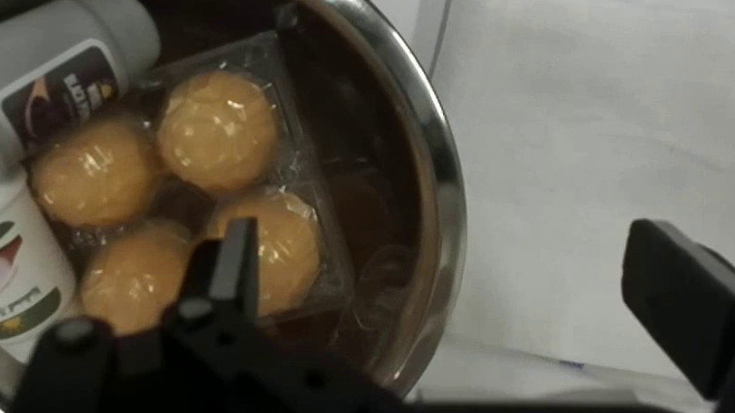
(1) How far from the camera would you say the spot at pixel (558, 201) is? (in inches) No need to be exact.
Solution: 11 inches
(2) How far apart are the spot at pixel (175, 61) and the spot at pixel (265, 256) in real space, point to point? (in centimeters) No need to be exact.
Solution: 10 centimeters
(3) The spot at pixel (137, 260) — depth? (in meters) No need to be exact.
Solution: 0.22 meters
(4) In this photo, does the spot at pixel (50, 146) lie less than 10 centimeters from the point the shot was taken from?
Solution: no
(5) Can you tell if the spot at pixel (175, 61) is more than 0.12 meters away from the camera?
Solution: yes
